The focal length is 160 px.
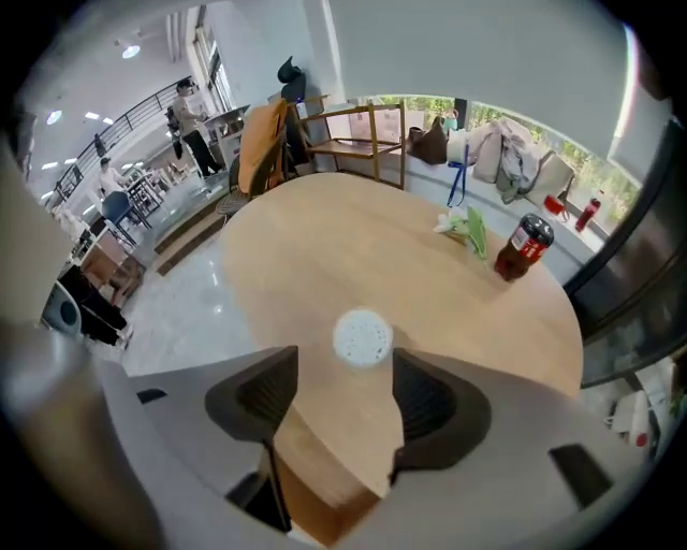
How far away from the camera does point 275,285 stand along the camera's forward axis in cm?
30.1

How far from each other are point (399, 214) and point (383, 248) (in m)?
0.12

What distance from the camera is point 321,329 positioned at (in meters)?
0.24

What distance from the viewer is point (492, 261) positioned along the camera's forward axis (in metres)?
0.25

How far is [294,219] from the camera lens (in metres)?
0.42

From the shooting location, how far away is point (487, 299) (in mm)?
219

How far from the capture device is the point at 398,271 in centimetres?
28.1

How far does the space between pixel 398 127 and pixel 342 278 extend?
3.856 ft

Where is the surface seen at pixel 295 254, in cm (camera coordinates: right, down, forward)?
(-10.4, -3.7, 34.4)

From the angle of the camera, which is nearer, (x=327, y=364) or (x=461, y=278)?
(x=327, y=364)

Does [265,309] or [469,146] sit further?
[469,146]

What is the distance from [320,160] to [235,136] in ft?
4.56

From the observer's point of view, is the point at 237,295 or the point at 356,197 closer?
the point at 237,295

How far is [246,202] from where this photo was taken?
712mm

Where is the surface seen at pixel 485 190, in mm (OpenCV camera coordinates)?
(712, -402, 608)

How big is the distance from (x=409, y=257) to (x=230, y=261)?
0.42 meters

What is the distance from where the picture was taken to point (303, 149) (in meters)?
1.07

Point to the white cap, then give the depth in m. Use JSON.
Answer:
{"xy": [363, 335], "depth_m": 0.158}
